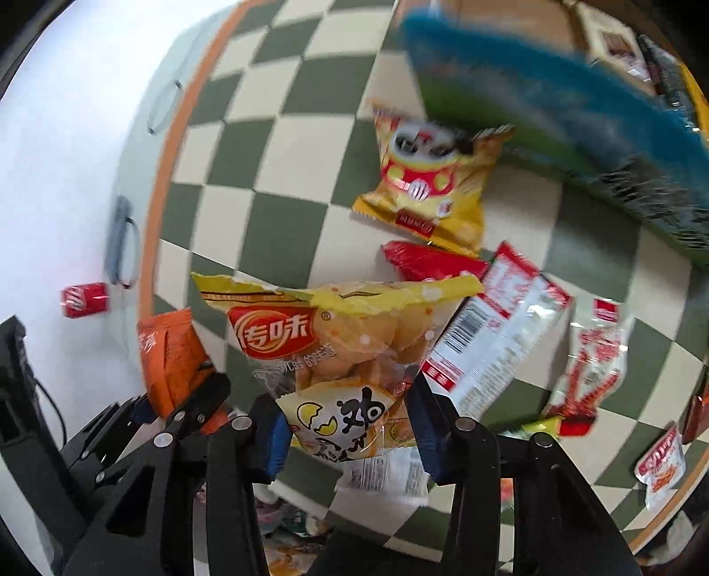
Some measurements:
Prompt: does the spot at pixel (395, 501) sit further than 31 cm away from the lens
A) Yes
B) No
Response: B

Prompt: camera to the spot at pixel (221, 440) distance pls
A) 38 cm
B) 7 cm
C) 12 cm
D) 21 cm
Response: B

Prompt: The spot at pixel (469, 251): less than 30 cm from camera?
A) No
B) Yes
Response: B

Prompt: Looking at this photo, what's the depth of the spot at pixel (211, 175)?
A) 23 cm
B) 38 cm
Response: A

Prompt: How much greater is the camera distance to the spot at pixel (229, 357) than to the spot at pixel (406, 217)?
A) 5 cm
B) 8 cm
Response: B

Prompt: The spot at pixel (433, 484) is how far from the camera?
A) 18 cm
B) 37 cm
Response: A

